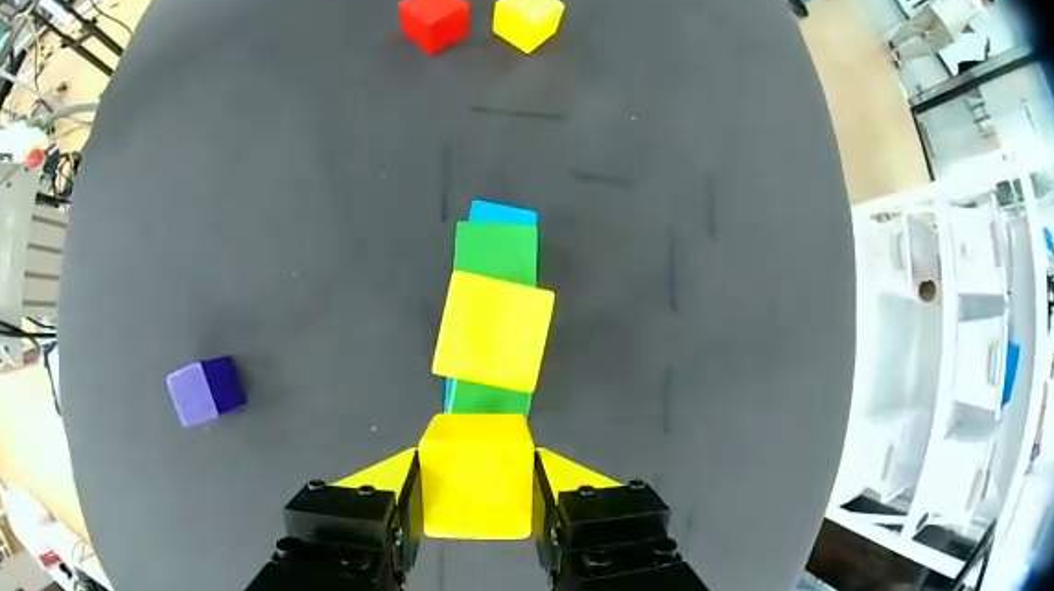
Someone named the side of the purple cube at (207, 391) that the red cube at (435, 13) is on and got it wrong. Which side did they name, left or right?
left
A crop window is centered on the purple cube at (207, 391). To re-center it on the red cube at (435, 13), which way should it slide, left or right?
right
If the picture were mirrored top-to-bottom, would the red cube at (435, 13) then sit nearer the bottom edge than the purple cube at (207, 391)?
yes
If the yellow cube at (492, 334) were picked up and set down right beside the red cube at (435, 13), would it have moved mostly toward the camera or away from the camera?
away from the camera
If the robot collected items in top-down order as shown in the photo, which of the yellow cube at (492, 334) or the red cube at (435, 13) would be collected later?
the yellow cube
